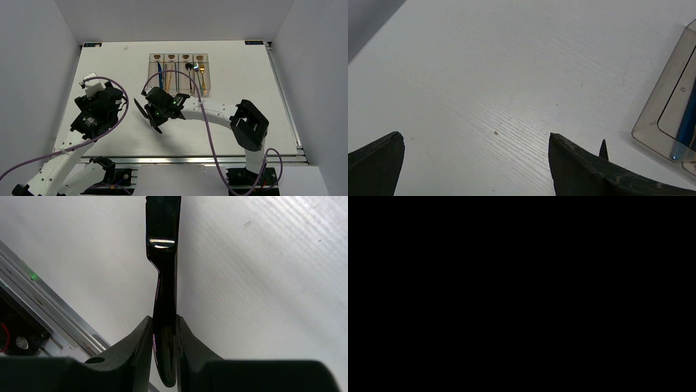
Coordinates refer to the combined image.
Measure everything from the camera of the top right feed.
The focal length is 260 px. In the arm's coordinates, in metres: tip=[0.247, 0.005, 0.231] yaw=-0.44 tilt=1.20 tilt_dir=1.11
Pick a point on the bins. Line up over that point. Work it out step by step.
Bins: at (667, 113)
Where the gripper would land: (473, 172)
Offset right in the picture ≈ 0.292 m
Offset up in the picture ≈ 0.084 m
Picture right, in the arm's axes = (cos(yaw), sin(yaw)) = (cos(-0.44), sin(-0.44)) = (0.905, -0.426)
Picture up, in the arm's axes = (-sin(yaw), cos(yaw)) = (0.426, 0.905)
Move = offset right × picture right + offset up × picture up = 0.292 × (0.905, -0.426) + 0.084 × (0.426, 0.905) = (0.300, -0.048) m
Goal = tip + move = (0.247, 0.005) + (0.300, -0.048) = (0.547, -0.043) m
Distance to move = √(0.300² + (-0.048)²) = 0.304 m
Already lined up (within 0.02 m)? 0.304 ≥ 0.02, so no
